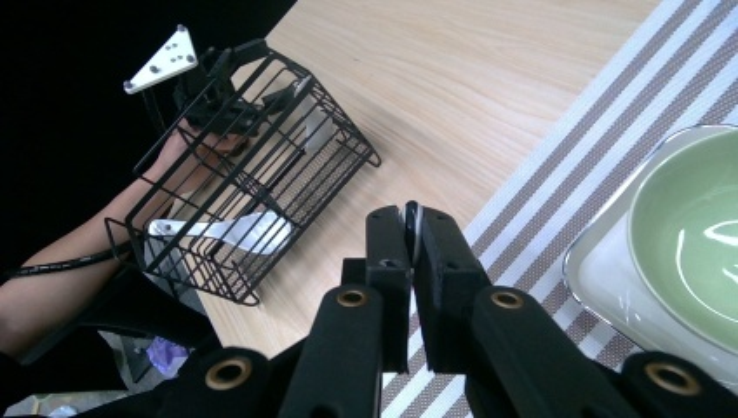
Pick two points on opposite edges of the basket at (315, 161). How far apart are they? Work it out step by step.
Physical size: about 21.3 cm
Edge pixels: (151, 274), (319, 86)
Apparent size = sqrt((319 - 151)^2 + (274 - 86)^2) = 252 px
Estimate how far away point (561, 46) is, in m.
0.35
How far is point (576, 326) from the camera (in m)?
0.25
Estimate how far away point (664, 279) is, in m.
0.21
